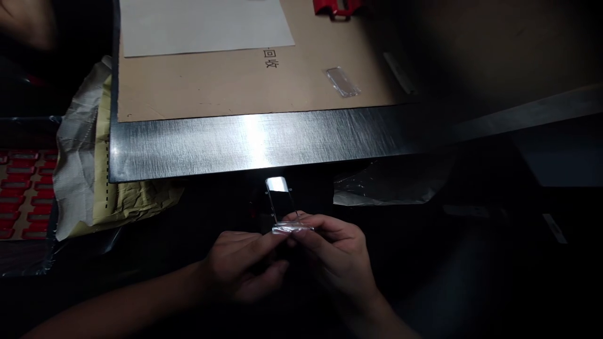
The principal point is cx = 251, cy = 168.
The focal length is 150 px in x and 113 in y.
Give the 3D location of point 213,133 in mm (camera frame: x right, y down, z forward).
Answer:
(-64, -77, 247)

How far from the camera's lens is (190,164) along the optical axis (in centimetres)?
23.5

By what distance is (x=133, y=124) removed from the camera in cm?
24.3

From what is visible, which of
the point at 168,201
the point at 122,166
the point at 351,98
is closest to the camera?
the point at 122,166

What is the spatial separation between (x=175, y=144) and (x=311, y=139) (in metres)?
0.224

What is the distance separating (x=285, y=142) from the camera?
0.248 m

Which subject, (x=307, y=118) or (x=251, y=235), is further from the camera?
(x=307, y=118)

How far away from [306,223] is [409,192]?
0.511 metres

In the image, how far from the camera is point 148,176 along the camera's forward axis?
228mm

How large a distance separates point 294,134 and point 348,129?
3.80 inches

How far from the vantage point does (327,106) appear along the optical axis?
26.2 centimetres

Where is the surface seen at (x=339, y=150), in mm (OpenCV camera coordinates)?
(144, -38, 246)

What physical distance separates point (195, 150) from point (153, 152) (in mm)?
65

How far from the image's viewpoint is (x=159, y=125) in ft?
0.805

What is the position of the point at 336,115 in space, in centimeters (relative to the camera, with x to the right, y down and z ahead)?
(14.9, -12.2, 26.2)

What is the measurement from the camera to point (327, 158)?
0.800 ft

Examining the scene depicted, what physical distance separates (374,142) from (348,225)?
19.3cm

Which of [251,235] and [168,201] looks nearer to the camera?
[251,235]

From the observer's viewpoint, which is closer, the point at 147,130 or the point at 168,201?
the point at 147,130

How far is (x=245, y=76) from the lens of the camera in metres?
0.269

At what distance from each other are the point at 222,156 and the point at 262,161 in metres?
0.065

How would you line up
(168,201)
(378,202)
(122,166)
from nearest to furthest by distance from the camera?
(122,166) < (378,202) < (168,201)

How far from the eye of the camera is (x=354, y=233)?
17.1 cm
